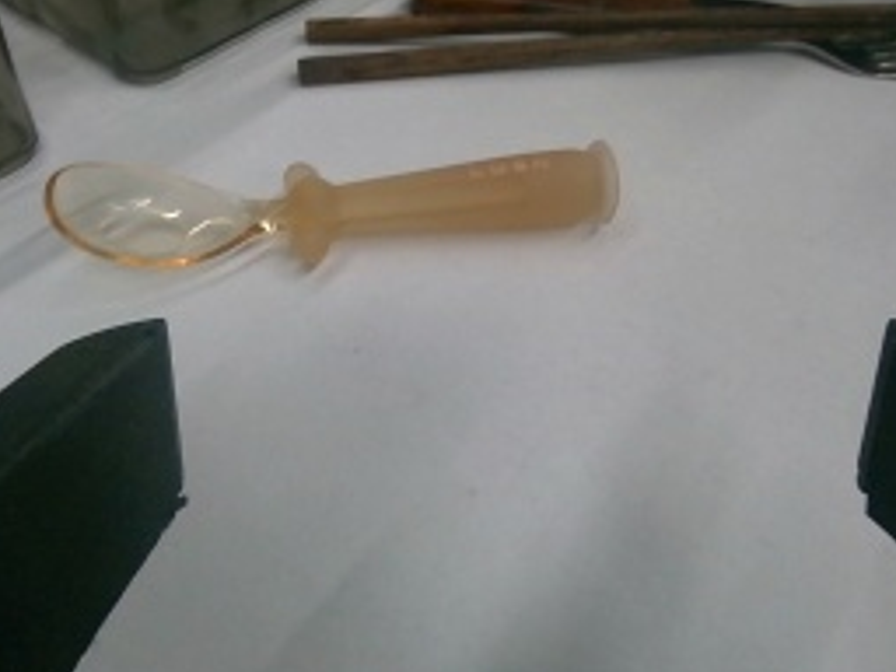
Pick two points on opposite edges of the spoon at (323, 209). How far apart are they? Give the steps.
Real size ≈ 13.6 cm
Endpoints: (51, 221), (614, 198)
Size in pixels = √((614 - 51)² + (221 - 198)²) = 563 px
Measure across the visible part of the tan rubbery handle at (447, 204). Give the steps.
Real size ≈ 8.5 cm
Endpoints: (281, 218), (616, 191)
Size in pixels = √((616 - 281)² + (218 - 191)²) = 336 px
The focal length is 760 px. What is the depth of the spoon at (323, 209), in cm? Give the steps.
Distance from the camera = focal length · real size / size in pixels = 760 · 13.6 / 563 = 18.4 cm
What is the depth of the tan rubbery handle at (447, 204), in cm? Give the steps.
Distance from the camera = focal length · real size / size in pixels = 760 · 8.5 / 336 = 19.2 cm
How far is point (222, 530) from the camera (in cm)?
13.6
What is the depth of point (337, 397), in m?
0.157
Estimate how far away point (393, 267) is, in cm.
18.1
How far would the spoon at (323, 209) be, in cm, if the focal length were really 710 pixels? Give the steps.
Distance from the camera = focal length · real size / size in pixels = 710 · 13.6 / 563 = 17.2 cm
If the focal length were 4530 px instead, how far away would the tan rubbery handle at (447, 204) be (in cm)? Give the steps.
Distance from the camera = focal length · real size / size in pixels = 4530 · 8.5 / 336 = 114.6 cm
